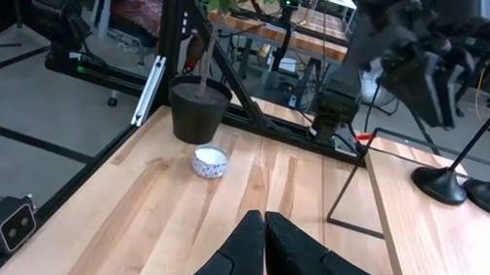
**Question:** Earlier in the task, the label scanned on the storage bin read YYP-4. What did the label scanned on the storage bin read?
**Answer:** The storage bin's label read YYP-4.

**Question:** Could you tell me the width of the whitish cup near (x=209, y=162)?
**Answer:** around 5.9 centimetres

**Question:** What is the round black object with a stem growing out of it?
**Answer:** a plant pot

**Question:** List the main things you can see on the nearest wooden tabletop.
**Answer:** potted plant, small patterned bowl, thin dark metal frame

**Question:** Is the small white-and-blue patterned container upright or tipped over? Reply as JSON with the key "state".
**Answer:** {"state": "upright"}

